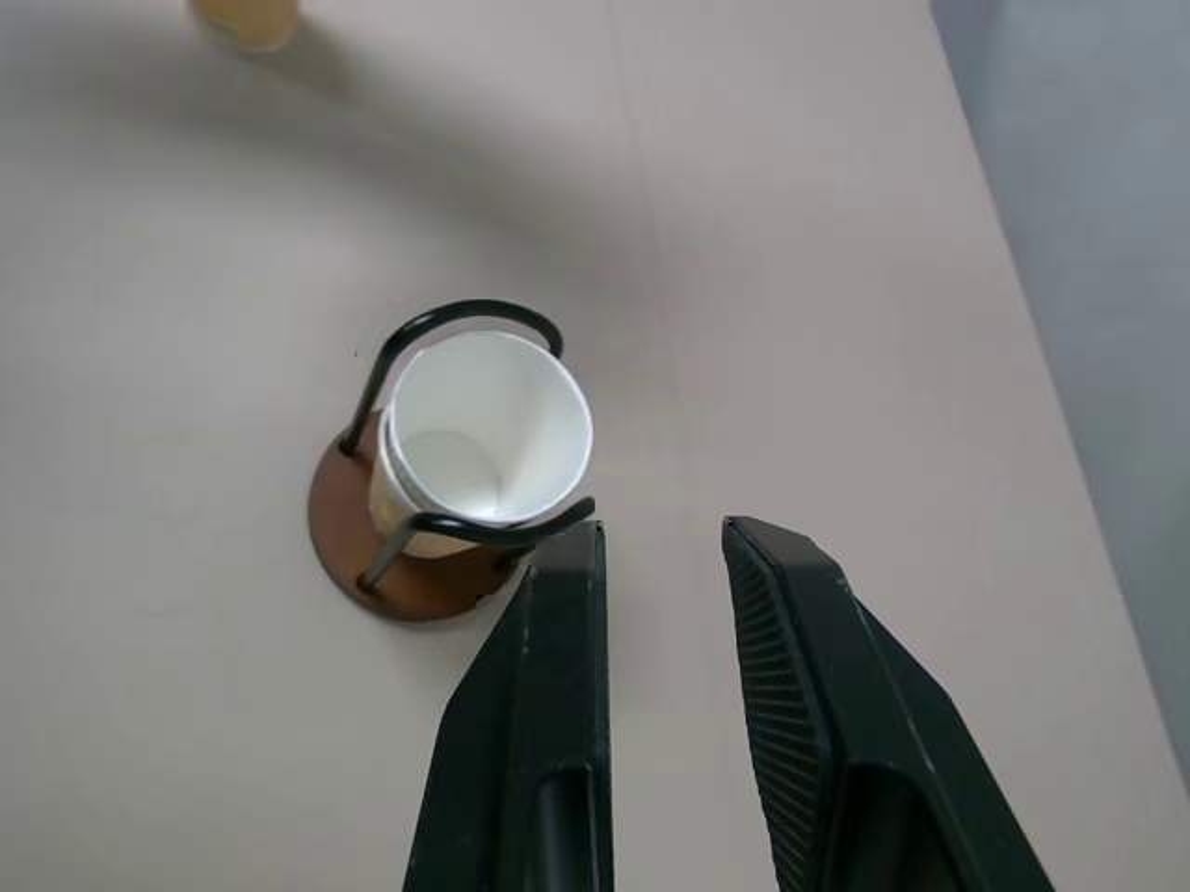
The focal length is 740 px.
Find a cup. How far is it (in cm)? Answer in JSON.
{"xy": [486, 435], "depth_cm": 33.6}
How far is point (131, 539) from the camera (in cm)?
29.3
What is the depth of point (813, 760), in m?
0.064
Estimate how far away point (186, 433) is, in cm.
31.5
